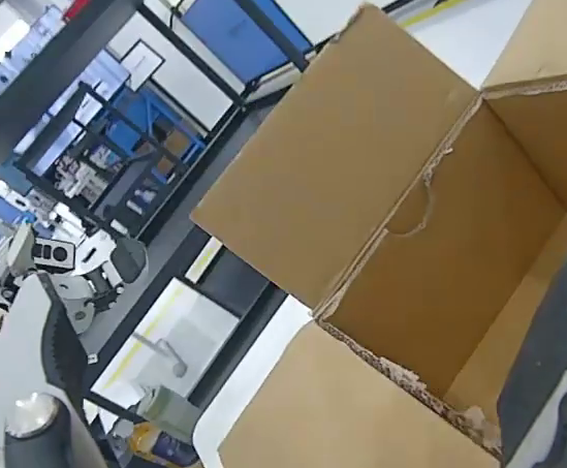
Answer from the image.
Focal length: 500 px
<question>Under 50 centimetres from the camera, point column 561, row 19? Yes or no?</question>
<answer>yes</answer>
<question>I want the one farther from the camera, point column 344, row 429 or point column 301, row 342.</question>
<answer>point column 301, row 342</answer>
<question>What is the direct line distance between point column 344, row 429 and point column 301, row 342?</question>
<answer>9.5 centimetres</answer>
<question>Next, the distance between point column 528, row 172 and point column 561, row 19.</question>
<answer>12.8 centimetres</answer>
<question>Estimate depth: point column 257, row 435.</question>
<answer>33.4 centimetres</answer>
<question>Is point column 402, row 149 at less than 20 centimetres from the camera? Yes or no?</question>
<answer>no</answer>
